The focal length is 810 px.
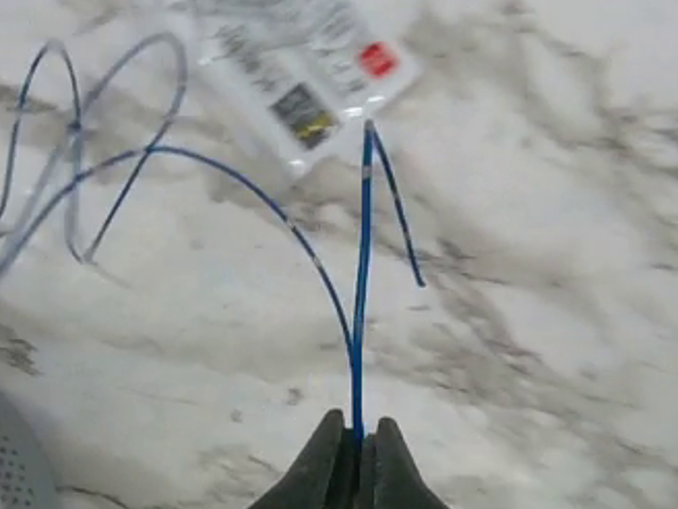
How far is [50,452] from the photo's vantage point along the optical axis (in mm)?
328

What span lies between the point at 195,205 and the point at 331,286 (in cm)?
6.6

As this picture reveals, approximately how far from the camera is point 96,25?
354 millimetres

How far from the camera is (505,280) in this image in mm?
356

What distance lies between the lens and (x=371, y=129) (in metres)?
0.357

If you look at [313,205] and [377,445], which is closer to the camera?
[377,445]

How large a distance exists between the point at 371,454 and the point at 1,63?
29.0 centimetres

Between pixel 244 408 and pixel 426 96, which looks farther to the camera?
pixel 426 96

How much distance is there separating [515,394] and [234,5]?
206 millimetres

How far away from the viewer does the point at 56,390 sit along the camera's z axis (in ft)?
1.088

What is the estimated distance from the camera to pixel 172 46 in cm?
35.5

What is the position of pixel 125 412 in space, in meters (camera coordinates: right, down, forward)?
(-0.087, 0.065, 0.333)

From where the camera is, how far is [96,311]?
337 mm

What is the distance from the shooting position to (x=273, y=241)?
13.72 inches

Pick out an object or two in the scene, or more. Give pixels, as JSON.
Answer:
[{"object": "clear bag", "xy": [251, 3]}, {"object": "cables", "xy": [65, 137]}]

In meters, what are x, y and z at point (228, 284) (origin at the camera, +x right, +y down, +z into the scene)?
(-0.046, 0.013, 0.344)

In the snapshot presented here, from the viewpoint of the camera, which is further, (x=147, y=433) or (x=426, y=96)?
(x=426, y=96)

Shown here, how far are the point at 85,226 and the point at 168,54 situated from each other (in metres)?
0.080
